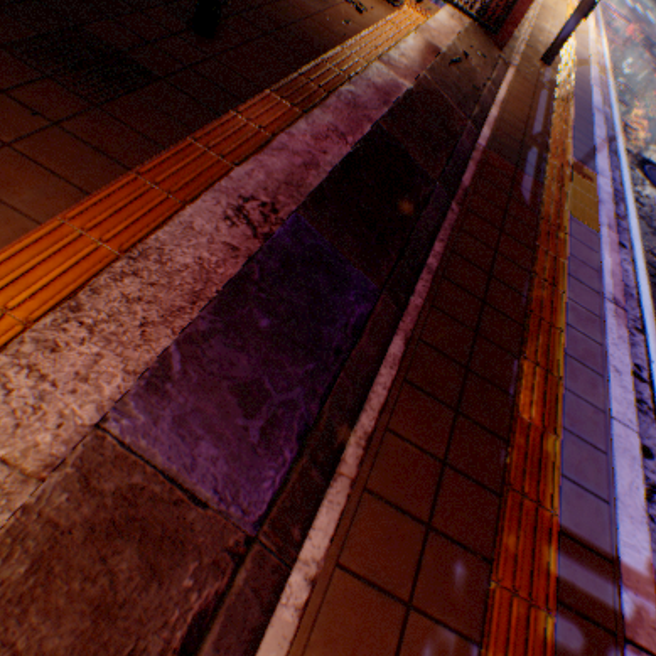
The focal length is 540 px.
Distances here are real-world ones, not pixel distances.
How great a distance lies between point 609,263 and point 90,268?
173 inches

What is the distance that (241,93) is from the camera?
367 centimetres

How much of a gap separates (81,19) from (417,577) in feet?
12.2

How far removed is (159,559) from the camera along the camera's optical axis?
1.80 metres

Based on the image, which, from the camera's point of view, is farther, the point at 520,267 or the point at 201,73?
the point at 520,267

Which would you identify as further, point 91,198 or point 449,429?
point 449,429

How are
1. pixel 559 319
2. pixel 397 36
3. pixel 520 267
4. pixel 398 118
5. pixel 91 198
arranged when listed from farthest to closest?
pixel 397 36 > pixel 398 118 > pixel 520 267 > pixel 559 319 > pixel 91 198

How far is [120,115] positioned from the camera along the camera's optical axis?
301 centimetres

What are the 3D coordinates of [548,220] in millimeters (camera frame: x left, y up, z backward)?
(-2080, 1016, -4831)

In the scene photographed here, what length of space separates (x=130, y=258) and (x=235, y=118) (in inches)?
59.7

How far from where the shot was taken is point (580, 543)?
8.62ft

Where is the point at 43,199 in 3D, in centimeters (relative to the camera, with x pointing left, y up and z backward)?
(121, 56, -244)

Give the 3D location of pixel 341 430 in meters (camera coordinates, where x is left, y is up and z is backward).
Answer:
(-0.07, -0.47, -2.50)

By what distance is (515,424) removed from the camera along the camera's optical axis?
9.71 ft

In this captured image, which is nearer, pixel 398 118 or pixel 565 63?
pixel 398 118

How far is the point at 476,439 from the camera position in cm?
279

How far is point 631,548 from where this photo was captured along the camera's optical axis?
273cm

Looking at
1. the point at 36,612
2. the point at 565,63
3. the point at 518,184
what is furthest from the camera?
the point at 565,63

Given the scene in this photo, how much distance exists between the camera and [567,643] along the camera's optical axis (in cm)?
227

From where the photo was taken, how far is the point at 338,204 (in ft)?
10.8

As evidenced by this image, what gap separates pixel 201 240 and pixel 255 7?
3189 mm

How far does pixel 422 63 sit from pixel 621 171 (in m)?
3.94

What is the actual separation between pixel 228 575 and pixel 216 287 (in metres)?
1.15
